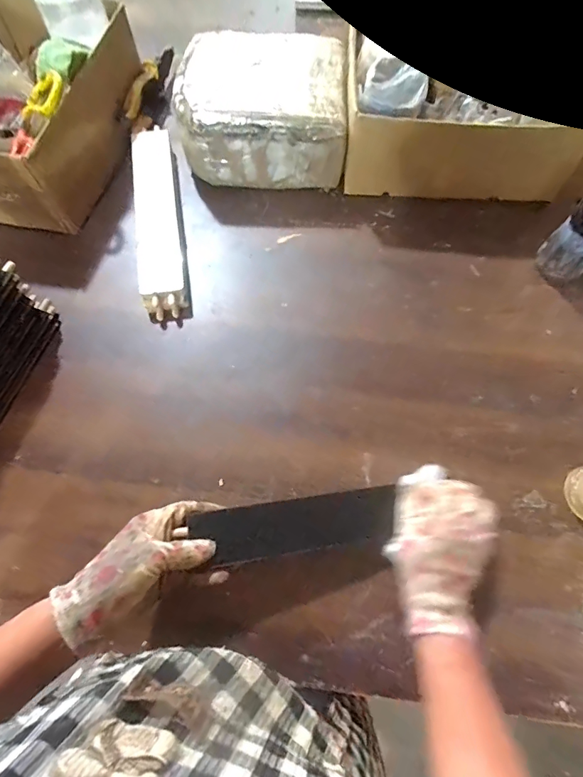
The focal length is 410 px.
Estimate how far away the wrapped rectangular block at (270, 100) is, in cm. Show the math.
Edge pixels: (172, 110), (346, 110)
True size ≈ 25.3 cm
Apparent size = 346 − 172 = 174 px
Distance from the camera = focal length × true size ÷ apparent size = 410 × 25.3 ÷ 174 = 59.6 cm
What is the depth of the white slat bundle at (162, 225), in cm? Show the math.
Edge pixels: (146, 130), (165, 324)
True size ≈ 27.3 cm
Apparent size = √((165 − 146)² + (324 − 130)²) = 195 px
Distance from the camera = focal length × true size ÷ apparent size = 410 × 27.3 ÷ 195 = 57.4 cm
